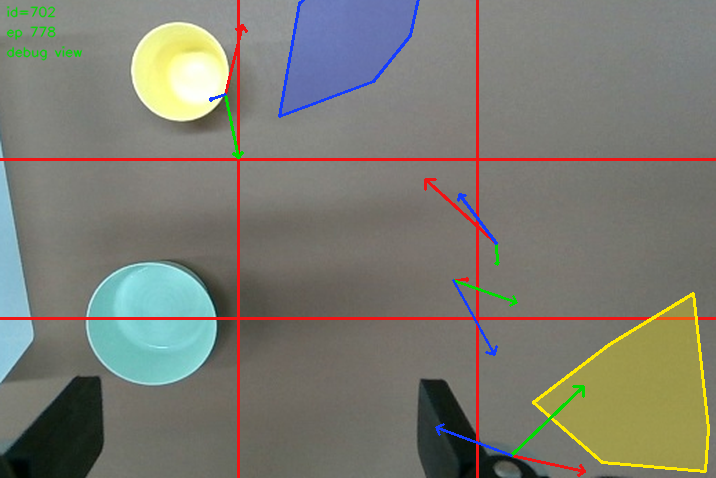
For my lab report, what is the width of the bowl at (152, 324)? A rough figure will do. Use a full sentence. For the bowl at (152, 324), the width is 12 cm.
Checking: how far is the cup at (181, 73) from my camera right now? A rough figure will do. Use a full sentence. The cup at (181, 73) is at a depth of 49 cm.
